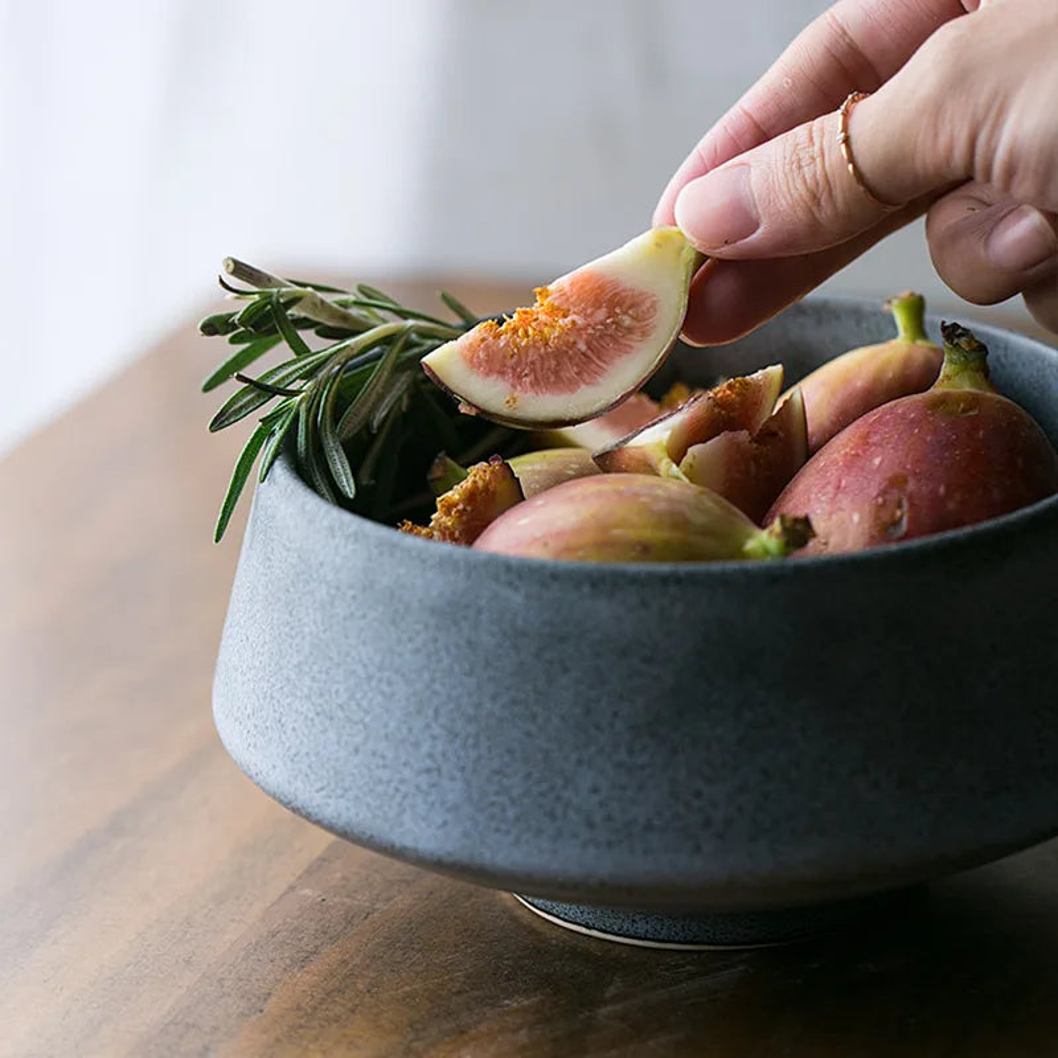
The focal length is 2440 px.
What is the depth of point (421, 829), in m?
0.369
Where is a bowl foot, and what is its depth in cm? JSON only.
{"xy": [709, 923], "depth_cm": 40.8}
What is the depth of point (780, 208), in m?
0.454
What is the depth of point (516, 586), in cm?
36.1
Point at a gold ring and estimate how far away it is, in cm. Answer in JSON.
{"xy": [848, 147], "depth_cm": 43.5}
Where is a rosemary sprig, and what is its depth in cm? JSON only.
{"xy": [341, 390], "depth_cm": 45.7}
